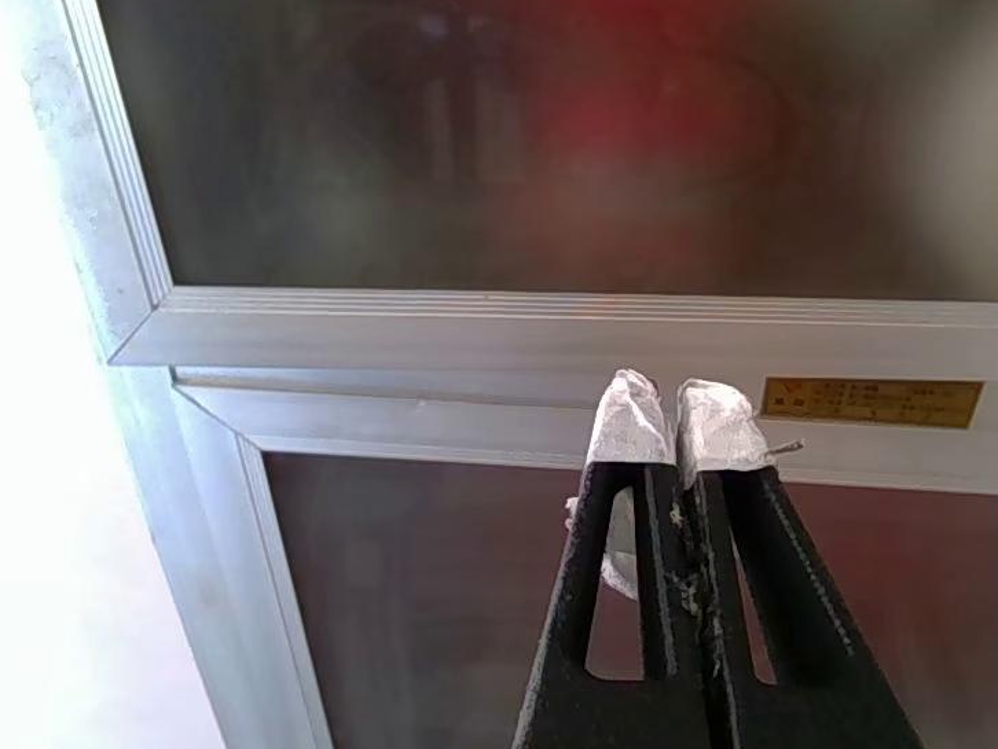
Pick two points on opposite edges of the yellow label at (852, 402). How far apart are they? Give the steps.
True size ≈ 8.6 cm
Edges: (763, 400), (976, 405)
Size in pixels = √((976 − 763)² + (405 − 400)²) = 213 px
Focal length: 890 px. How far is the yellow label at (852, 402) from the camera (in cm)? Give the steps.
Depth = focal length × true size ÷ size in pixels = 890 × 8.6 ÷ 213 = 35.9 cm
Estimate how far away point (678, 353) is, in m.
0.35
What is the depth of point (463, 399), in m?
0.37
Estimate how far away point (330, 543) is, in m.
0.44
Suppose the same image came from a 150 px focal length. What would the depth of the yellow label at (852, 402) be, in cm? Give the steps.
Depth = focal length × true size ÷ size in pixels = 150 × 8.6 ÷ 213 = 6.1 cm
